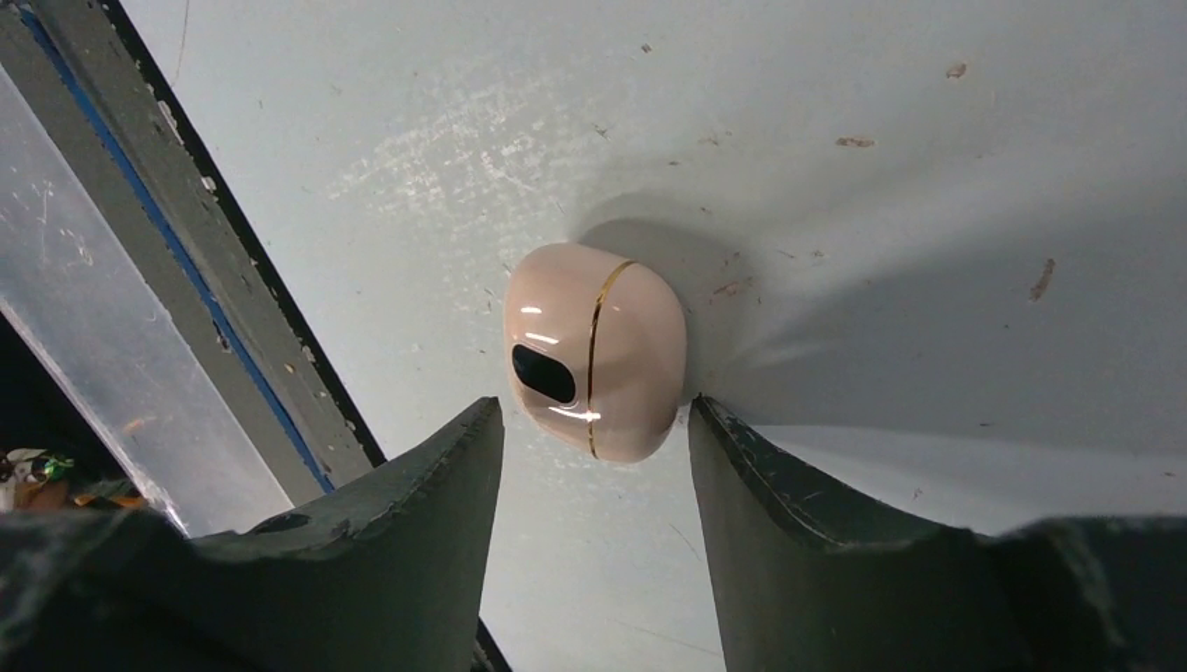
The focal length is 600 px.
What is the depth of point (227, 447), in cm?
38.2
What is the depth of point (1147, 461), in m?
0.101
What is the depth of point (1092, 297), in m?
0.094
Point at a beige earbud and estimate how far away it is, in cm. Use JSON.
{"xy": [595, 335], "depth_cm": 12.7}
